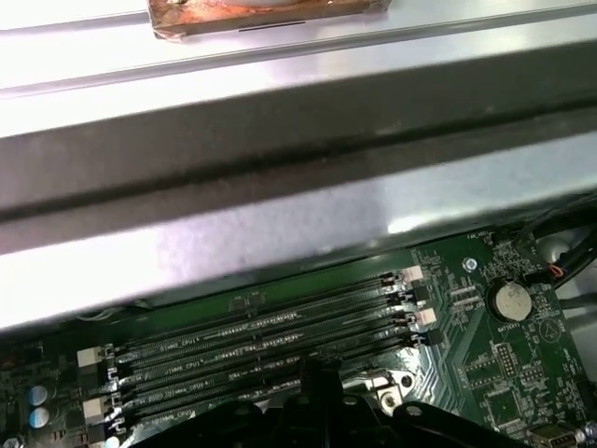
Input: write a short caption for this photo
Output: looking down into an open computer case
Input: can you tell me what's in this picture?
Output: it's a view from above of a green circuit board with rows of long black memory slots and a round silver battery, with a wide shiny metal rail crossing in front and a dark gripper at the bottom edge.
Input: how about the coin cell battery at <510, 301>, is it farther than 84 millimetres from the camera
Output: yes
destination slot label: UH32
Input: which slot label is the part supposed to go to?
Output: it's supposed to go to UH32.
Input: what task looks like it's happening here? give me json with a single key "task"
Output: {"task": "working on the inside of a computer or server, near the memory slots"}
